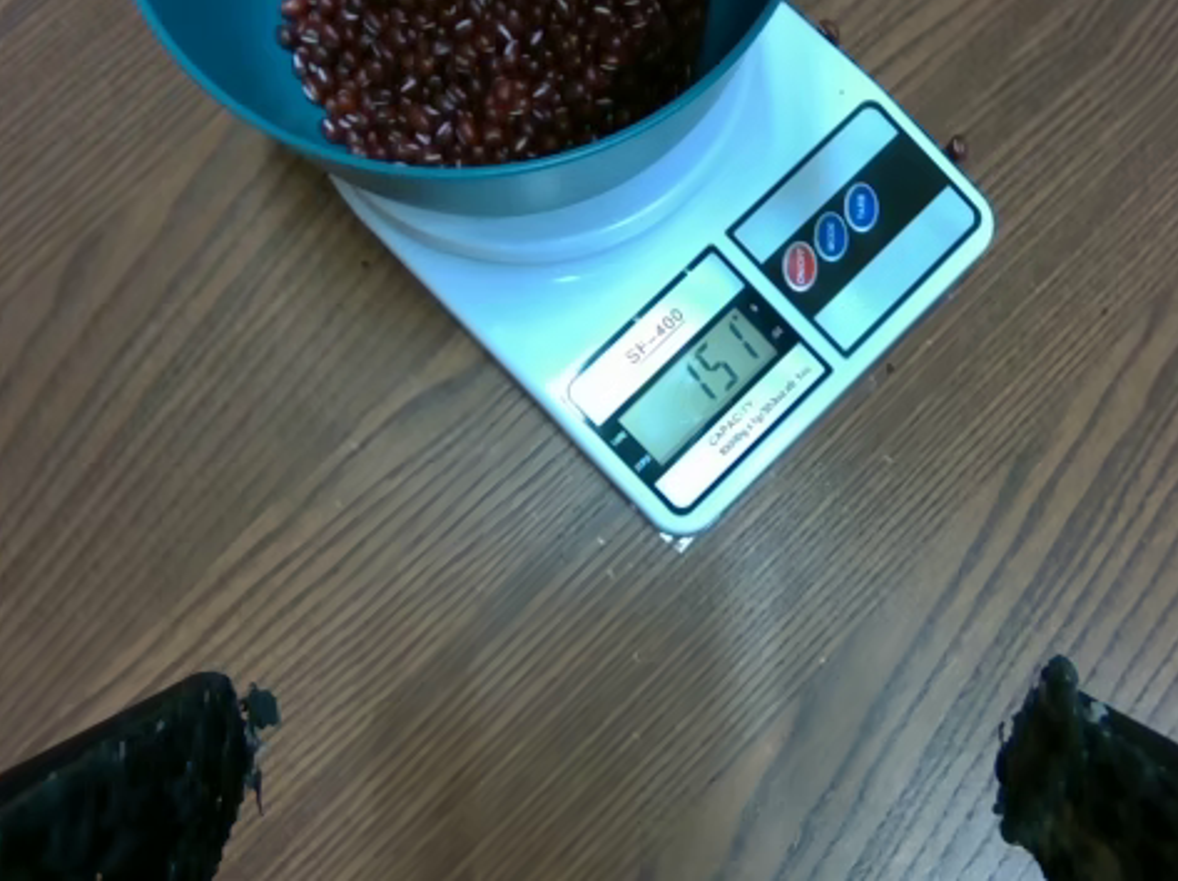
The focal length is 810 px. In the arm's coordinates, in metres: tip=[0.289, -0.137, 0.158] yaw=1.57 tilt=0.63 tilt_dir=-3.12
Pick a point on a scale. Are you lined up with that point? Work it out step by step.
Scale: at (686, 307)
Where the gripper would land, going straight down: (646, 631)
Gap right in the image ≈ 0.011 m
Gap up in the image ≈ 0.101 m
Image right, in the arm's axes = (cos(yaw), sin(yaw)) = (cos(1.57), sin(1.57)) = (0.001, 1.000)
Image up, in the arm's axes = (-sin(yaw), cos(yaw)) = (-1.000, 0.001)
Move = gap right · image right + gap up · image up = 0.011 · (0.001, 1.000) + 0.101 · (-1.000, 0.001) = (-0.101, 0.011) m
New position = tip + move = (0.289, -0.137) + (-0.101, 0.011) = (0.188, -0.126) m
Distance to move = √((-0.101)² + 0.011²) = 0.102 m
Lined up (within 0.02 m)? 0.102 ≥ 0.02, so no
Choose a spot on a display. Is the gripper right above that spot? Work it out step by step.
Display: at (708, 374)
Where the gripper would land, going straight down: (646, 631)
Gap right in the image ≈ 0.019 m
Gap up in the image ≈ 0.080 m
Image right, in the arm's axes = (cos(yaw), sin(yaw)) = (cos(1.57), sin(1.57)) = (0.001, 1.000)
Image up, in the arm's axes = (-sin(yaw), cos(yaw)) = (-1.000, 0.001)
Move = gap right · image right + gap up · image up = 0.019 · (0.001, 1.000) + 0.080 · (-1.000, 0.001) = (-0.080, 0.019) m
New position = tip + move = (0.289, -0.137) + (-0.080, 0.019) = (0.209, -0.118) m
Distance to move = √((-0.080)² + 0.019²) = 0.082 m
Lined up (within 0.02 m)? 0.082 ≥ 0.02, so no
